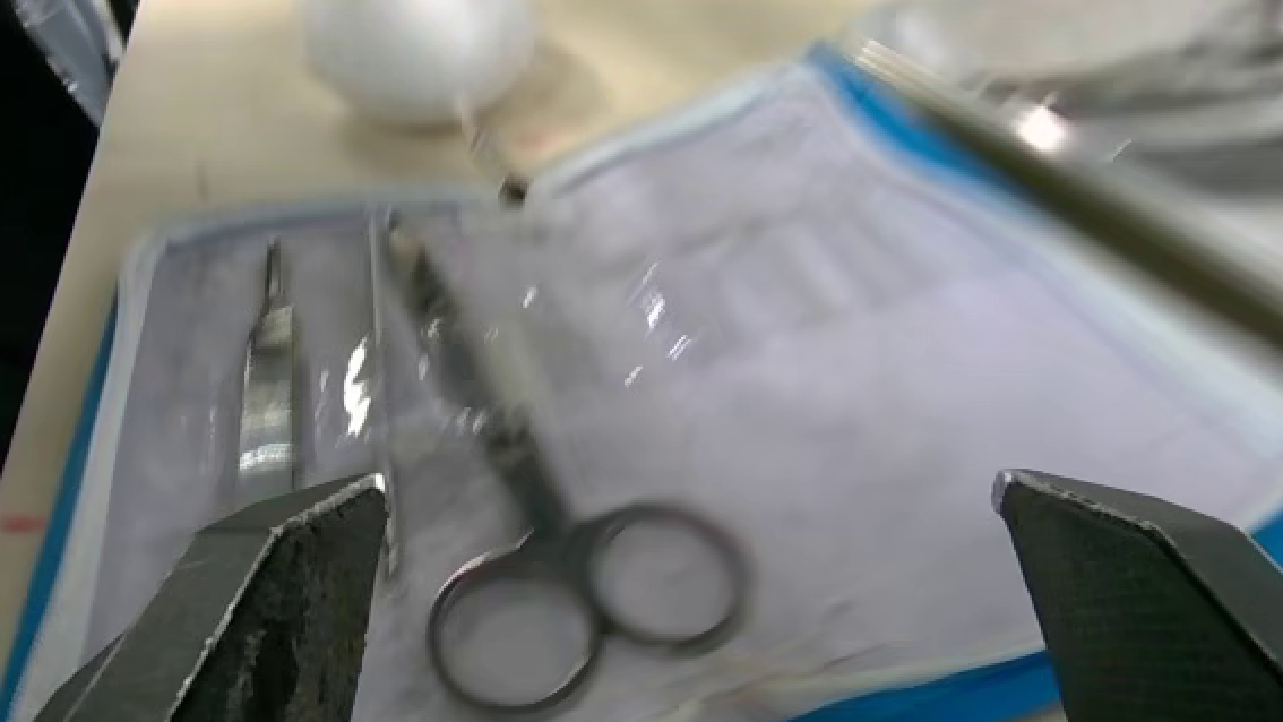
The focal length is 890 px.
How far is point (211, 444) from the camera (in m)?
0.158
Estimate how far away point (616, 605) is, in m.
0.127
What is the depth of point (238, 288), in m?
0.197
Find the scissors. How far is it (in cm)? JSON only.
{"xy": [541, 548], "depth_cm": 13.5}
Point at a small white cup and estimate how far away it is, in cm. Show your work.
Position in the image: (399, 10)
Edge pixels: (304, 41), (530, 7)
Apparent span = √((530 - 304)² + (41 - 7)²) = 229 px
Real span ≈ 6.6 cm
Depth = focal length × real span / apparent span = 890 × 6.6 / 229 = 25.7 cm
